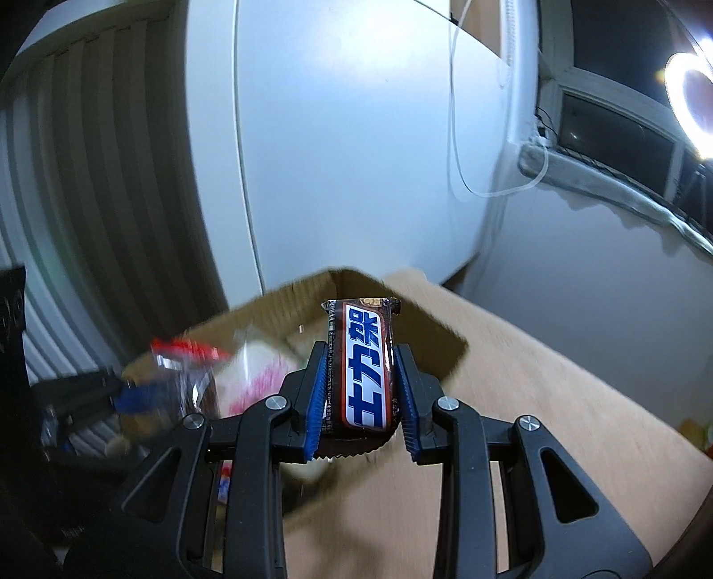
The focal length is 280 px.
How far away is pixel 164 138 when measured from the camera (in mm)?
208

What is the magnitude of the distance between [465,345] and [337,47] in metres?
0.289

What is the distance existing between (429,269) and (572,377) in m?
0.346

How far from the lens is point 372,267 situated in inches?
15.18

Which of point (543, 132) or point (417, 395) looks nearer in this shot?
point (417, 395)

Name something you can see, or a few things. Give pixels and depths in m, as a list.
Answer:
- brown chocolate bar [361, 370]: 0.099 m
- white cabinet [357, 155]: 0.272 m

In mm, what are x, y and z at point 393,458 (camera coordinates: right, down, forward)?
(29, 141, 184)

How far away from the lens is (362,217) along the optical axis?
1.058ft

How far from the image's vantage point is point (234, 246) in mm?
209

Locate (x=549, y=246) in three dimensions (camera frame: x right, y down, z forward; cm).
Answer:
(48.4, -9.0, 56.3)

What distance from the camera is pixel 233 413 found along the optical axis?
15.4 centimetres

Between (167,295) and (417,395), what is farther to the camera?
(167,295)

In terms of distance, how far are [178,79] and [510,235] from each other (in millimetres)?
740

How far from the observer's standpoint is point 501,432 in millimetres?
64

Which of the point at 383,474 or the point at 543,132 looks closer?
the point at 383,474

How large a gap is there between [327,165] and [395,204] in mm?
134

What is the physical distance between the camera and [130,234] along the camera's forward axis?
0.769ft

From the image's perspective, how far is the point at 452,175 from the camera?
433 millimetres
